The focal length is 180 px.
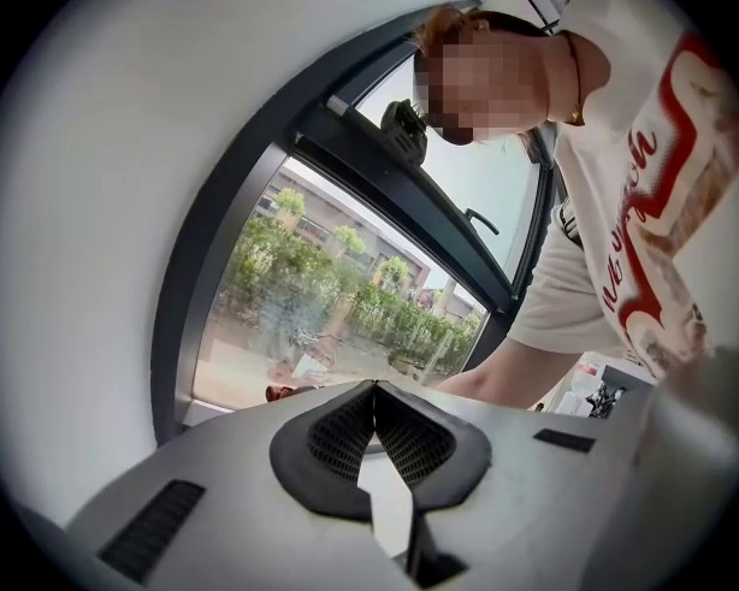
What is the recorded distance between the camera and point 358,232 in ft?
1.30

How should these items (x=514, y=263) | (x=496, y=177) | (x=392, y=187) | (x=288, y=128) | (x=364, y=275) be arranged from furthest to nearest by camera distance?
(x=514, y=263) > (x=496, y=177) > (x=364, y=275) > (x=392, y=187) > (x=288, y=128)

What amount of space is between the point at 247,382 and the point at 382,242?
0.48 metres

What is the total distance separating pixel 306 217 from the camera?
341 millimetres

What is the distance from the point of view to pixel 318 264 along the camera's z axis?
1.259 feet

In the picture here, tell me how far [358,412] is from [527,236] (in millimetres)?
925

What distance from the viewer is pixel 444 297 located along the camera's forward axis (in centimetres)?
57.2

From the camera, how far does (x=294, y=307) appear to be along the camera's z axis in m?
0.39

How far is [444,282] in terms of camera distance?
55.0 cm

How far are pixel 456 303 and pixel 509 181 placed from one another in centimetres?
55.5

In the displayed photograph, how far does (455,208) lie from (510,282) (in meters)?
0.49

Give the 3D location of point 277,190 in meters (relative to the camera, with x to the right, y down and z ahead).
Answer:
(-0.177, -0.200, 0.297)

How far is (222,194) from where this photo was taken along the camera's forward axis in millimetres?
158

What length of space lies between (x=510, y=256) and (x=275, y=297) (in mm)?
871

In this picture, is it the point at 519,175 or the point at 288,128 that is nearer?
the point at 288,128

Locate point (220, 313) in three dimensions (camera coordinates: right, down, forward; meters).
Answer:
(-0.303, 0.039, 0.312)

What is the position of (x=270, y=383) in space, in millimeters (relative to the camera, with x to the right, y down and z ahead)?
(-251, 225, 406)

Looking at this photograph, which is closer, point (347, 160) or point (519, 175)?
point (347, 160)

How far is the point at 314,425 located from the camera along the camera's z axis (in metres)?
0.06

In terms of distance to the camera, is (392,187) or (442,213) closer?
(392,187)

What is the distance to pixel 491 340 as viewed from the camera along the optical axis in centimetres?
65.9

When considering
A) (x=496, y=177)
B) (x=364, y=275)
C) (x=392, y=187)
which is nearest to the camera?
(x=392, y=187)

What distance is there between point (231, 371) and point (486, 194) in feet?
2.93
